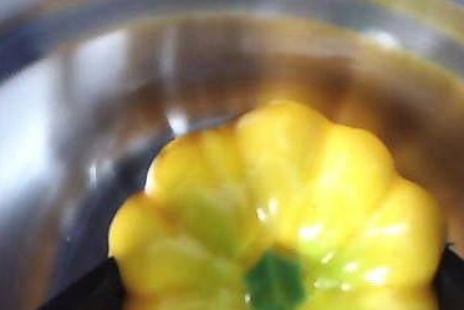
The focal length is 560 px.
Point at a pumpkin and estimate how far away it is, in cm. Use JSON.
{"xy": [279, 274], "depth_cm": 10.4}
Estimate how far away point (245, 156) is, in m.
0.112
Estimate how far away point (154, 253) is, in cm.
10.5
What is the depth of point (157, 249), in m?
0.105
